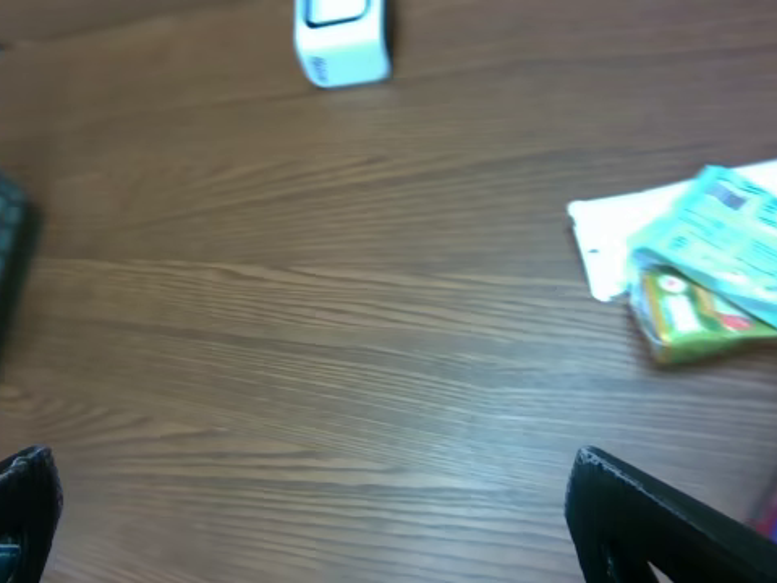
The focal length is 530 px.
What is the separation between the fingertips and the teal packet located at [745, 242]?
14 inches.

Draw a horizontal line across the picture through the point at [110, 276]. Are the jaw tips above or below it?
Below.

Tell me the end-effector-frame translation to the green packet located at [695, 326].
Right 9 inches, down 3 inches, forward 8 inches.

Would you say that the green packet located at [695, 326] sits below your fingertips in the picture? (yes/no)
No.

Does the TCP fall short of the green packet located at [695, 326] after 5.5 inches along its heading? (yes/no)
Yes.

